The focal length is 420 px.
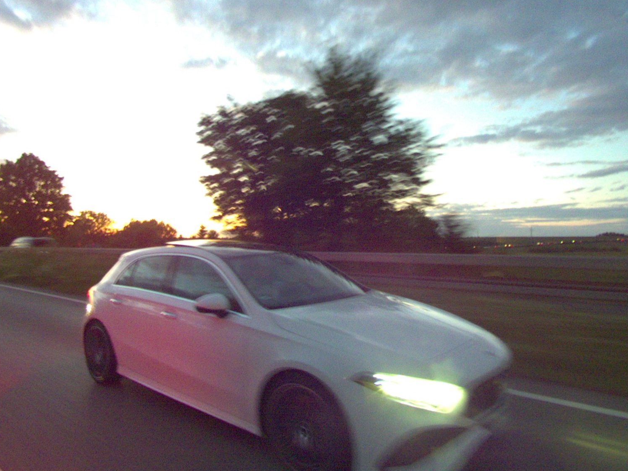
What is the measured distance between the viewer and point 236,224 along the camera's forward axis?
30.0m

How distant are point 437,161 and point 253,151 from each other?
10.6 meters

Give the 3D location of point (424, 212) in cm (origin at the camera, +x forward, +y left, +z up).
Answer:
(2341, -605, 123)

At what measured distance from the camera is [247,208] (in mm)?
26392

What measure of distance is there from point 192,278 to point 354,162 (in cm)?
1661

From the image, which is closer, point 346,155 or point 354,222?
point 354,222

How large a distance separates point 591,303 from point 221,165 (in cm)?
2148

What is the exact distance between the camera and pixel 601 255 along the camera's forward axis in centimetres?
664

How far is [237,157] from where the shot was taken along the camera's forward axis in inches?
1103

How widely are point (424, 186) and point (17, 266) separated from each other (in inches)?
745

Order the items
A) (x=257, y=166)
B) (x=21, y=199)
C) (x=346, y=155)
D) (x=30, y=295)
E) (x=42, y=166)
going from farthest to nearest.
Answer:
(x=42, y=166), (x=21, y=199), (x=257, y=166), (x=346, y=155), (x=30, y=295)

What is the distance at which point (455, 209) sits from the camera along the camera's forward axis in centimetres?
2079

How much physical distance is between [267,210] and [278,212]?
1.04m

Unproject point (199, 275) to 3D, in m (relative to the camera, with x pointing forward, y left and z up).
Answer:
(5.42, 1.51, -0.51)

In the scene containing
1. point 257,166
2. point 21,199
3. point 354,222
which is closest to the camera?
point 354,222

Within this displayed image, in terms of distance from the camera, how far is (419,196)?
22.3 m

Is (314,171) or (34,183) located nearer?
(314,171)

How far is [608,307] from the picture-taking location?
6.36 metres

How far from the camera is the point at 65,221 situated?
5779 centimetres

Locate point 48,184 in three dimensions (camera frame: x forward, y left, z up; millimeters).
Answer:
(53998, 35970, 6720)

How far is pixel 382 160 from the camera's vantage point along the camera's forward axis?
71.6 ft

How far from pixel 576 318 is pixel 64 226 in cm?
6246

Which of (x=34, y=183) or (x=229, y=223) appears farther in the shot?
(x=34, y=183)
